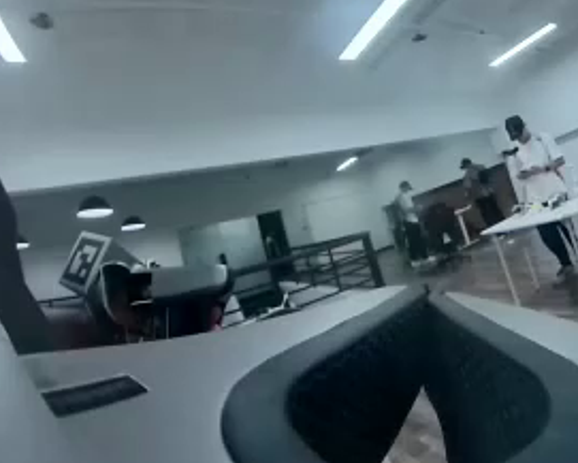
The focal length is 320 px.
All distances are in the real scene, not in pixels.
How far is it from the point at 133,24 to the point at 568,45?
22.718 feet

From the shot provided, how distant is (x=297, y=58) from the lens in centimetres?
451.3

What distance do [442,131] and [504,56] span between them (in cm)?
179.3

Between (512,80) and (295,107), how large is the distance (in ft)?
14.57

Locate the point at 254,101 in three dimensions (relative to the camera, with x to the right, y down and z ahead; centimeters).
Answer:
(-54.3, -172.1, 439.5)

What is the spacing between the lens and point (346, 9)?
3.59m

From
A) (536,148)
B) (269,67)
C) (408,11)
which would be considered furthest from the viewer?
(269,67)

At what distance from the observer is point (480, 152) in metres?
5.44

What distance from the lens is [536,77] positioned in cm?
433.4

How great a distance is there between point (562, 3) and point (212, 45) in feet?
17.30

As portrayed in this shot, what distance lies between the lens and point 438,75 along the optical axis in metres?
5.15

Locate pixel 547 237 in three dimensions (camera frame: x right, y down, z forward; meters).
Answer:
(2.466, 0.244, 2.610)

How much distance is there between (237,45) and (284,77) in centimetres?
81.9

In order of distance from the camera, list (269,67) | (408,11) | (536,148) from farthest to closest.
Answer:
(269,67), (408,11), (536,148)

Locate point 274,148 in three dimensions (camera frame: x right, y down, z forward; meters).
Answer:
(-0.235, -1.105, 4.513)

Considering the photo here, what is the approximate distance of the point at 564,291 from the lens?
2.39 metres

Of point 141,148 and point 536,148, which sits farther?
point 141,148

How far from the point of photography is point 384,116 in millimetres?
4884

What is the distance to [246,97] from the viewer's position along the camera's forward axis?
4360mm

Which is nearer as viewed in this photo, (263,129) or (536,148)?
(536,148)

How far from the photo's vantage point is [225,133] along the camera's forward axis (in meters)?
4.32

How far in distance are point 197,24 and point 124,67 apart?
1.08m

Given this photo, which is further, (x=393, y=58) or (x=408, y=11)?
(x=393, y=58)
